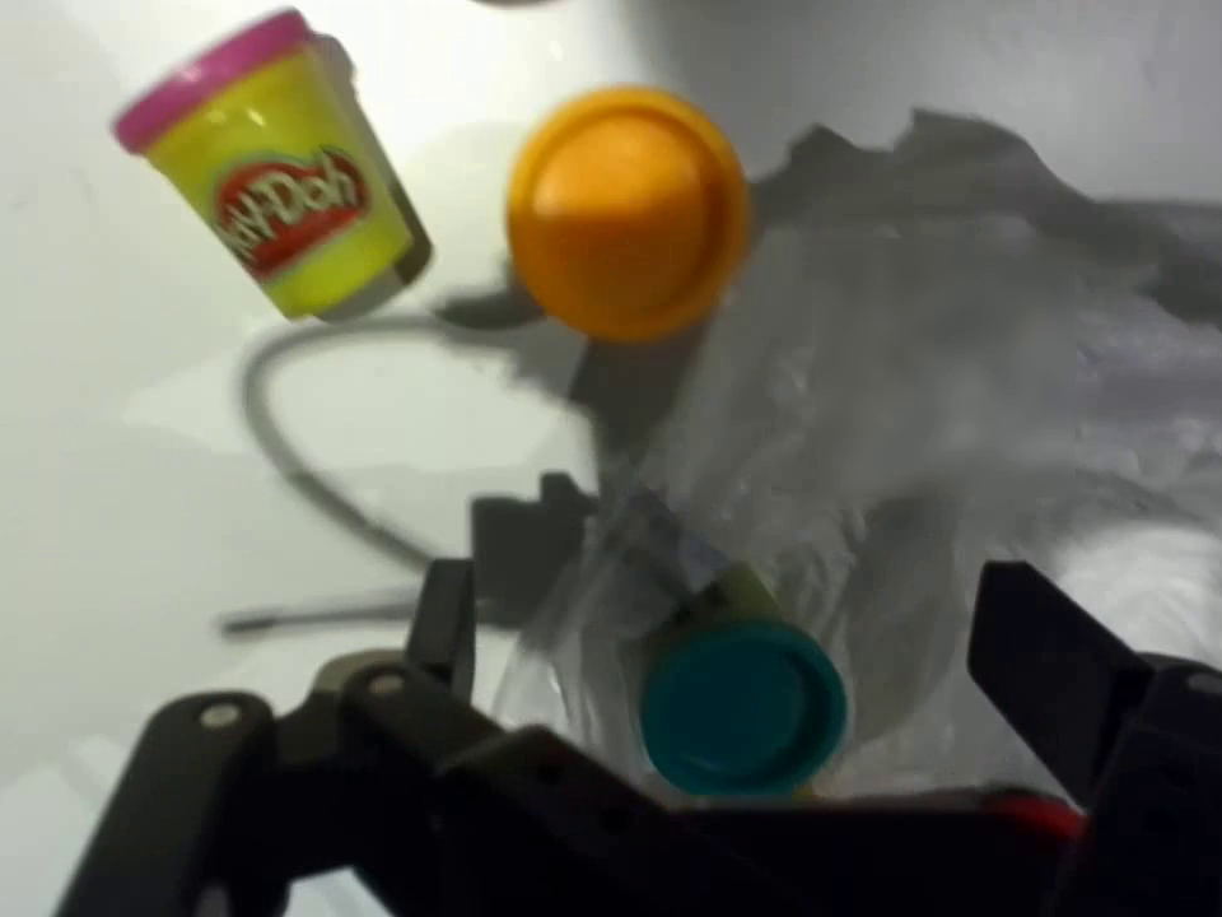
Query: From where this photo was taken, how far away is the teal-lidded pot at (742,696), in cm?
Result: 23.2
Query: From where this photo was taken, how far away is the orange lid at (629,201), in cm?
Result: 19.7
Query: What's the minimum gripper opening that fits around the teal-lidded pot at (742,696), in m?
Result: 0.050
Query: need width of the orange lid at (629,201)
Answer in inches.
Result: 2.0
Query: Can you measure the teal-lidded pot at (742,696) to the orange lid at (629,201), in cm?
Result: 12.2
